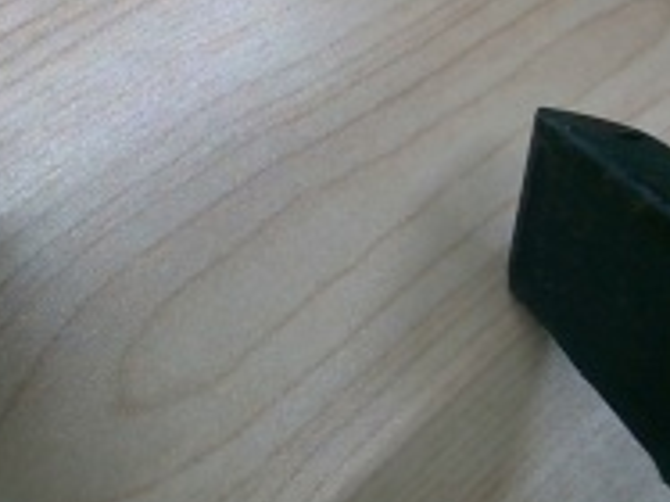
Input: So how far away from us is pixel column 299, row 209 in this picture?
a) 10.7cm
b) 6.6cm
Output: a
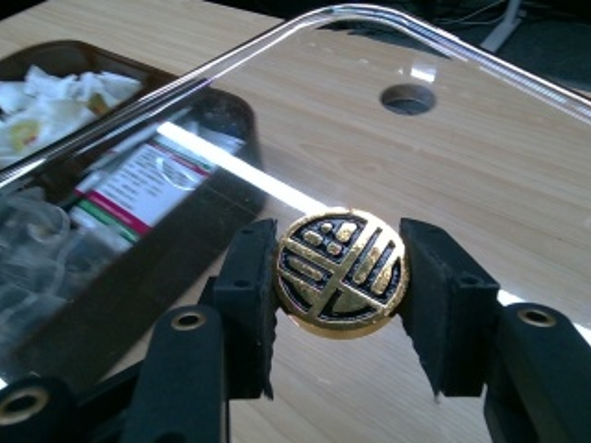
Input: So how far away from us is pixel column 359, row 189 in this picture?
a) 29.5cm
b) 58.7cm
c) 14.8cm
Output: a
